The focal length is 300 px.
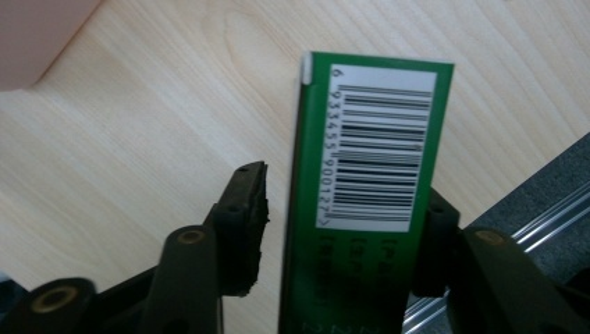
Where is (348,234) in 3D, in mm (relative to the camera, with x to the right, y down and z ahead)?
(12, 16, 69)

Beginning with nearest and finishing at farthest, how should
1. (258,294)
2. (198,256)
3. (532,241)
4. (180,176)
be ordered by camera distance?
(198,256) < (180,176) < (258,294) < (532,241)

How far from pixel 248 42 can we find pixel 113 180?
13.2 cm

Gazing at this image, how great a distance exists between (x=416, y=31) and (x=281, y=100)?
3.61 inches

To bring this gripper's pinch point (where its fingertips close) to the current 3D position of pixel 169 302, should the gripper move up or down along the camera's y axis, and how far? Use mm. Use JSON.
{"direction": "down", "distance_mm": 17}

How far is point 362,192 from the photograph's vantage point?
6.6cm

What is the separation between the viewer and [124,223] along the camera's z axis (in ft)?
0.714

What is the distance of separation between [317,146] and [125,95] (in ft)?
0.585

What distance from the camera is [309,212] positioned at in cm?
6.7

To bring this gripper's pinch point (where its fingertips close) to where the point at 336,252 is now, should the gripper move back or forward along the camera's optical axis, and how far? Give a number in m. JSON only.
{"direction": "back", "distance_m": 0.042}

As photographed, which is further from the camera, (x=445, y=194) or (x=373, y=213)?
(x=445, y=194)

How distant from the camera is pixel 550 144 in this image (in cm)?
19.7

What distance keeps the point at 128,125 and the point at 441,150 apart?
20.8 centimetres

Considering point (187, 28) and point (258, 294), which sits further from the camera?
point (258, 294)

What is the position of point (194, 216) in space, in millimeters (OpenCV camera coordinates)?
(-72, 36, 215)

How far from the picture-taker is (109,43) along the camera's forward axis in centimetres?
18.6

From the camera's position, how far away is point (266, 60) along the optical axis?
18.7cm

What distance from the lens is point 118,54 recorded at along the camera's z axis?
18.8 cm

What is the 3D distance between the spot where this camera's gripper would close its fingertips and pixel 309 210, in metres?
0.045

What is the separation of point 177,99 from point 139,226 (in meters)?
0.097

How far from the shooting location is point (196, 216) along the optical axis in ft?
0.706

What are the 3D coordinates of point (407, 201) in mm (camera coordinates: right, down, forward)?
(25, 8, 67)

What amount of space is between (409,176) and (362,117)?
1.7 cm

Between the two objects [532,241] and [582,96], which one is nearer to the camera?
[582,96]

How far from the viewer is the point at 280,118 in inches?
7.73

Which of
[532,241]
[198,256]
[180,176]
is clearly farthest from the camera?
[532,241]

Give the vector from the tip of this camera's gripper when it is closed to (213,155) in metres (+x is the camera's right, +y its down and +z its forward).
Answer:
(-0.063, -0.014, 0.091)
